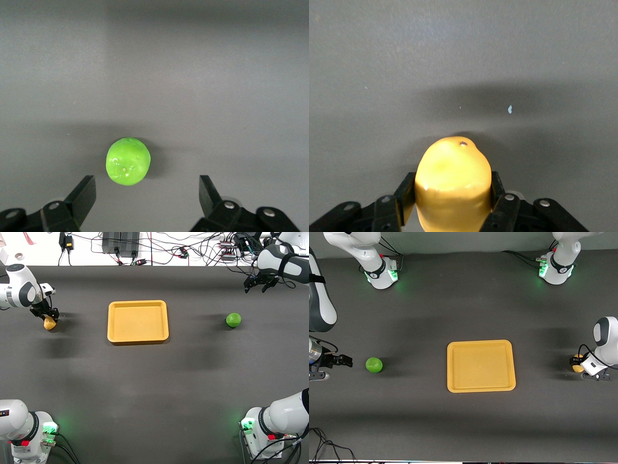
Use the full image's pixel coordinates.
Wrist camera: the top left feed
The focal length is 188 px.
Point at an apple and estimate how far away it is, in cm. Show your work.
Location: (128, 161)
Edges: (122, 185), (133, 138)
Apparent span = √((133 − 122)² + (185 − 138)²) = 48 px
Actual span ≈ 7.9 cm
Distance from the camera = focal length × actual span ÷ apparent span = 188 × 7.9 ÷ 48 = 30.9 cm
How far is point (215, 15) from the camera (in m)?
0.32
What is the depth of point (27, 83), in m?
0.35
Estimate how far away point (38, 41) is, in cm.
33.4
